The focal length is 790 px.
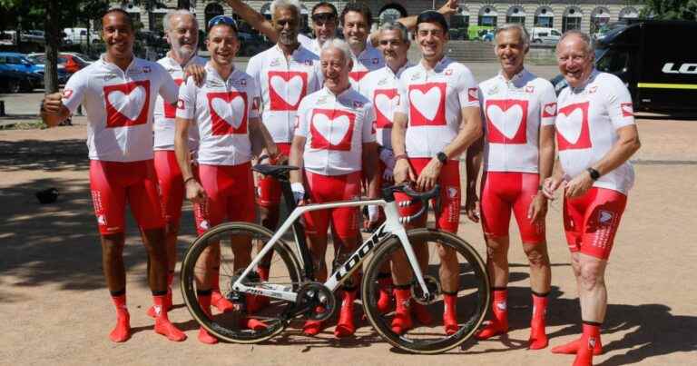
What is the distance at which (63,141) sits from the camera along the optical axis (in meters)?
16.8

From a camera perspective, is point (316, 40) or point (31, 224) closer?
point (316, 40)

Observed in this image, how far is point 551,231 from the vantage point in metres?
9.12

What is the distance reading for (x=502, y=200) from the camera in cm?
543

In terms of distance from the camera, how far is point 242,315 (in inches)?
218

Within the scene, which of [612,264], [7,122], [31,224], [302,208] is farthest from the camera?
[7,122]

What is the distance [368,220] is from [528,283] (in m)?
1.93

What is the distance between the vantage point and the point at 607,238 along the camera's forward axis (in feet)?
16.2

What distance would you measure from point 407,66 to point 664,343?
2752 millimetres

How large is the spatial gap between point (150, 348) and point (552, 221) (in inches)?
229

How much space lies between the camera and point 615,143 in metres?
4.90

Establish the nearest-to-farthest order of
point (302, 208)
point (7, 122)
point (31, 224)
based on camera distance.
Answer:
1. point (302, 208)
2. point (31, 224)
3. point (7, 122)

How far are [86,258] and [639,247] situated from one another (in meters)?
5.66

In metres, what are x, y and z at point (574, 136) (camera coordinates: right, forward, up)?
(1.44, 4.98, 0.29)

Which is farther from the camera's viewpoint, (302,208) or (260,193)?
(260,193)

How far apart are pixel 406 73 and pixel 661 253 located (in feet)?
13.1

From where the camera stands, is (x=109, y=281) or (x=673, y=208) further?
(x=673, y=208)

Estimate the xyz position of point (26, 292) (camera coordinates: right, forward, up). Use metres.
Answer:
(-2.67, 6.52, -0.91)

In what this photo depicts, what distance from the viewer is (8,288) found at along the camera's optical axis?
663 centimetres

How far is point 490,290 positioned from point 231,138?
210cm

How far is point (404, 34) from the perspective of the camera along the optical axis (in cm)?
600

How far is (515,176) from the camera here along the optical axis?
5.34 meters

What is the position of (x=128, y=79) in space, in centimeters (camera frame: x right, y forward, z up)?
(-151, 539, 71)
